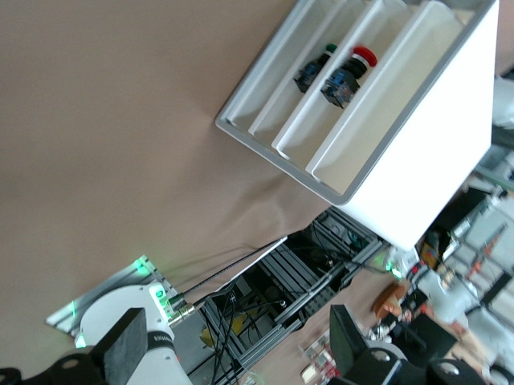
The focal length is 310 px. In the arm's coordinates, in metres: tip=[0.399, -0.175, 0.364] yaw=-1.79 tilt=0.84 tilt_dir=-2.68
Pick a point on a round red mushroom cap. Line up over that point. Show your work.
Round red mushroom cap: pixel (365, 55)
Going straight down, the gripper lands at: (83, 95)
Error right in the image ≈ 0.323 m
Error up in the image ≈ 0.029 m
Image right, in the arm's axes = (cos(yaw), sin(yaw)) = (cos(-1.79), sin(-1.79)) = (-0.217, -0.976)
Image up, in the arm's axes = (-sin(yaw), cos(yaw)) = (0.976, -0.217)
Move = error right · image right + error up · image up = 0.323 · (-0.217, -0.976) + 0.029 · (0.976, -0.217) = (-0.042, -0.322) m
Target = tip + move = (0.399, -0.175) + (-0.042, -0.322) = (0.357, -0.497) m
Distance to move = √((-0.042)² + (-0.322)²) = 0.325 m
Already lined up (within 0.02 m)? 0.325 ≥ 0.02, so no
